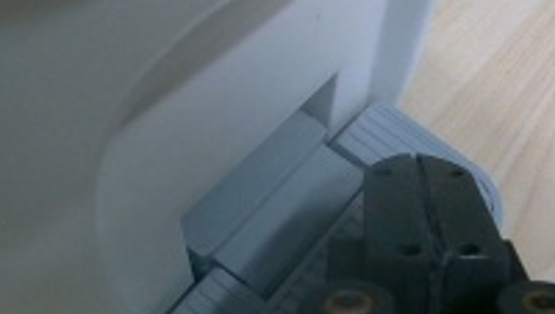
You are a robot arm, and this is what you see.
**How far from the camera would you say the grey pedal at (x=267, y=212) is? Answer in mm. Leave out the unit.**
103

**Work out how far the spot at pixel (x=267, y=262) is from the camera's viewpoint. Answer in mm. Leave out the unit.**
98

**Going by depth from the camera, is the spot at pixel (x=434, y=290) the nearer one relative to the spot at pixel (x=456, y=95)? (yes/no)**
yes

